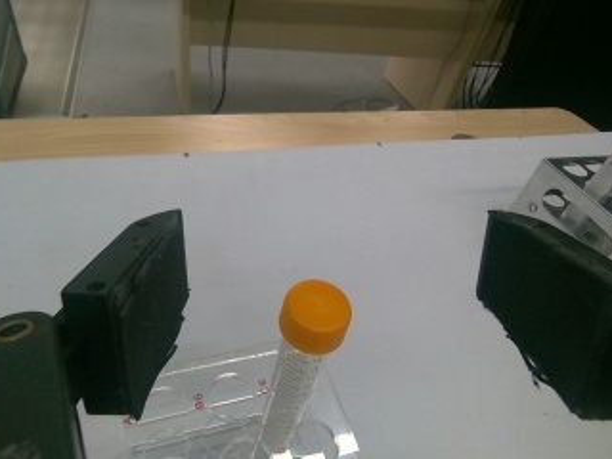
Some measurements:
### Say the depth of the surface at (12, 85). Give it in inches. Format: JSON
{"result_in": 56.0}

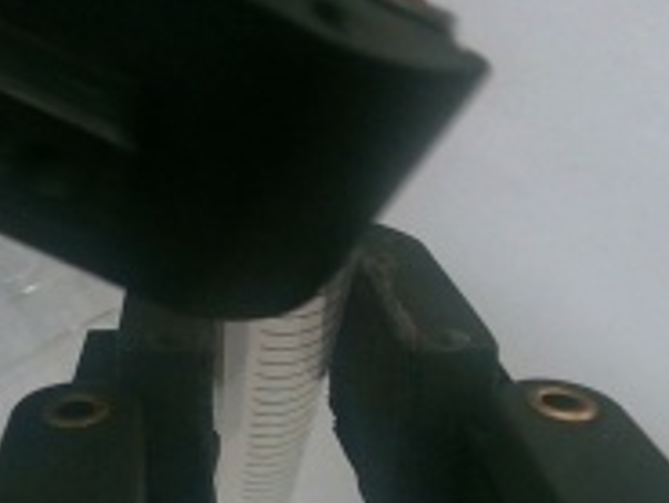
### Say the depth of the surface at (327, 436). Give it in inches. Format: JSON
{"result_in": 9.0}

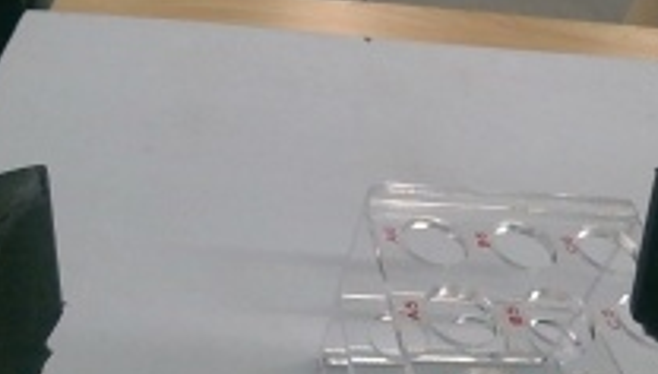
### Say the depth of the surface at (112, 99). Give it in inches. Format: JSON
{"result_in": 12.8}

